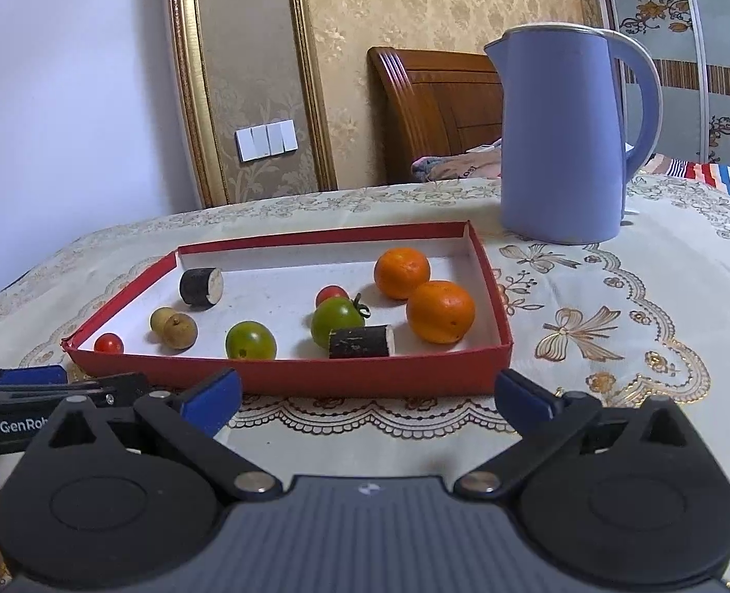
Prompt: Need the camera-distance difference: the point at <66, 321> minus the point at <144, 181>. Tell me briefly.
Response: Just about -0.552 m.

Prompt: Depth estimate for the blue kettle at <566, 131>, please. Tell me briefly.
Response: That's 0.317 m.

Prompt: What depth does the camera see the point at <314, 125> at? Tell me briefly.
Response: It's 1.049 m away.

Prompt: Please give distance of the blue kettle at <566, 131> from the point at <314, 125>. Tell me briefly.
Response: It comes to 0.879 m.

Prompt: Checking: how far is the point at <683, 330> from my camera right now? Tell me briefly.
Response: Around 0.204 m.

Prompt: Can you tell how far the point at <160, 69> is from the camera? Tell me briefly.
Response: Depth: 0.810 m.

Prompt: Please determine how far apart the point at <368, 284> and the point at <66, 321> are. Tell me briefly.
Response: ~0.352 m

